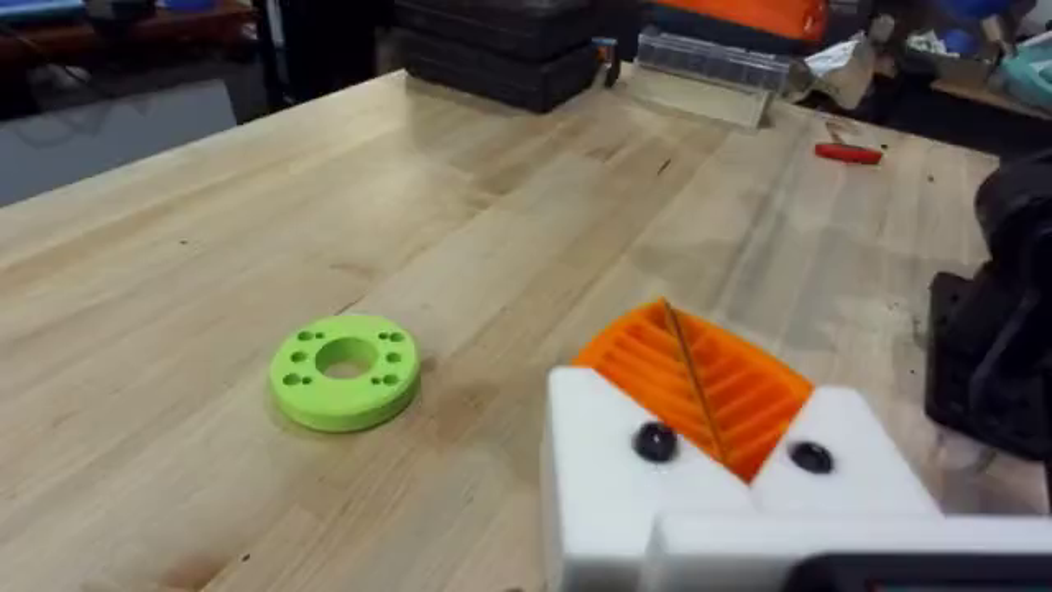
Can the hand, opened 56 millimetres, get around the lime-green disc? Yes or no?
No
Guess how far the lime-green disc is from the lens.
344 millimetres
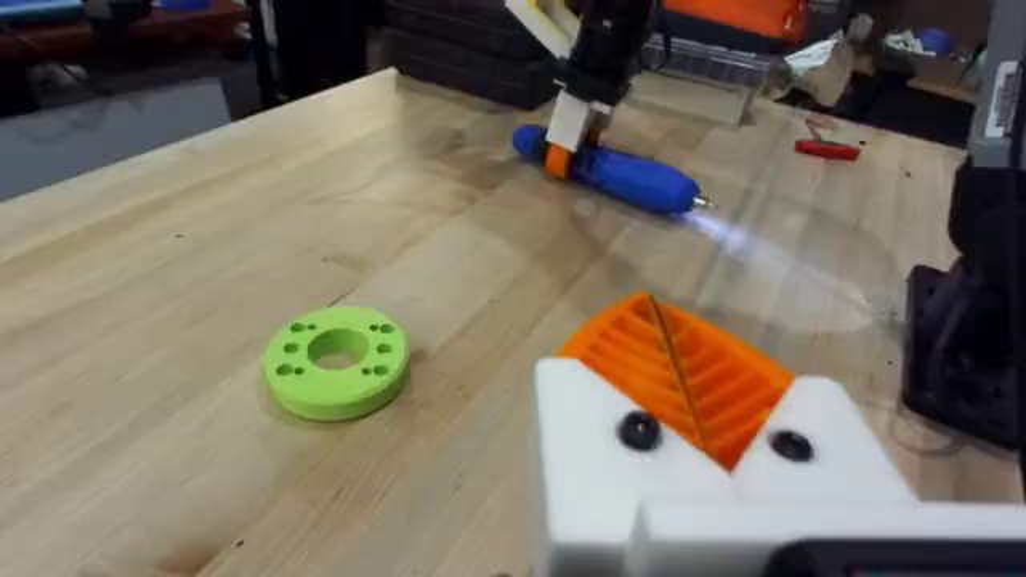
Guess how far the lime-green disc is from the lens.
343 millimetres
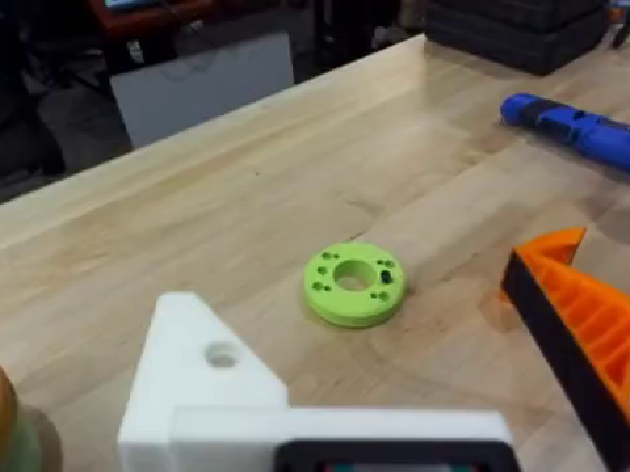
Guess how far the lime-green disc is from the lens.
445 millimetres
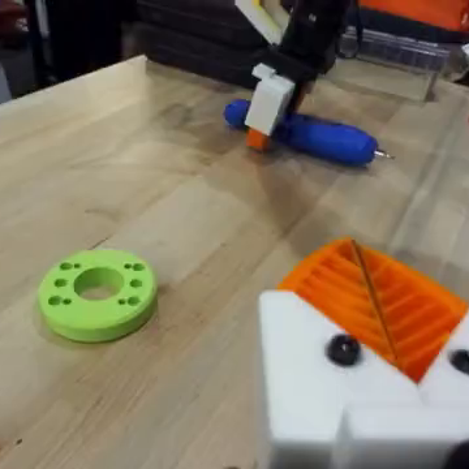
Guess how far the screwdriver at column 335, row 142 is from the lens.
577 millimetres
